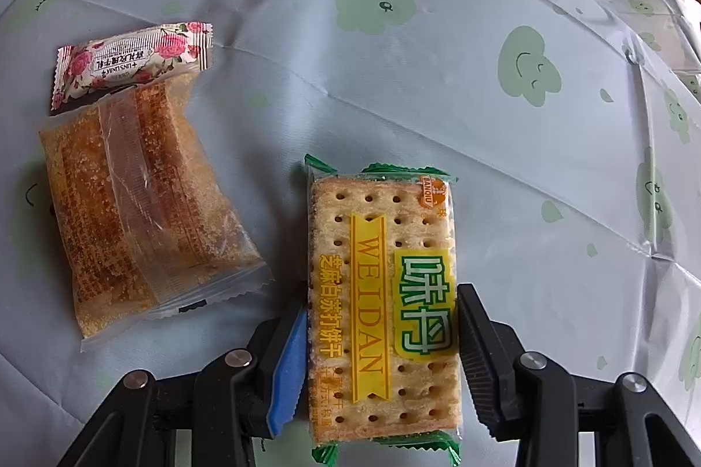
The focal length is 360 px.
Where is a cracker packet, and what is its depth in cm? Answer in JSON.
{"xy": [384, 363], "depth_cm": 9.6}
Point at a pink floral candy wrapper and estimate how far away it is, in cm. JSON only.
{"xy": [139, 57], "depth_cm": 11.3}
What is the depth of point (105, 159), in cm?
9.0
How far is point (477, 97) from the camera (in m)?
0.170
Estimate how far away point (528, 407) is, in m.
0.064
